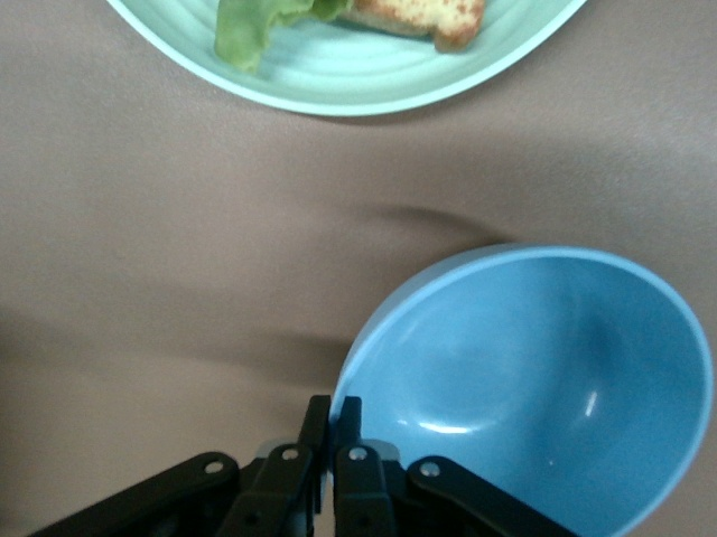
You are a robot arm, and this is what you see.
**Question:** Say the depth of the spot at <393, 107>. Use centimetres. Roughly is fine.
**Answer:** It's 15 centimetres away.

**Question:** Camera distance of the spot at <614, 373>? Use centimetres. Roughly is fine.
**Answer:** Estimated at 18 centimetres.

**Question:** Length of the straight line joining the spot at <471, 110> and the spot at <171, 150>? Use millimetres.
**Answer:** Around 123 millimetres.

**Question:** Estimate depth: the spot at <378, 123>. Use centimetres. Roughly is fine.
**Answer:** 17 centimetres from the camera.

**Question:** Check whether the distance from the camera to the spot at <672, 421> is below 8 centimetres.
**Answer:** No

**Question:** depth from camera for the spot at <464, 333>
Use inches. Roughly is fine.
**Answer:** The depth is 7 inches.

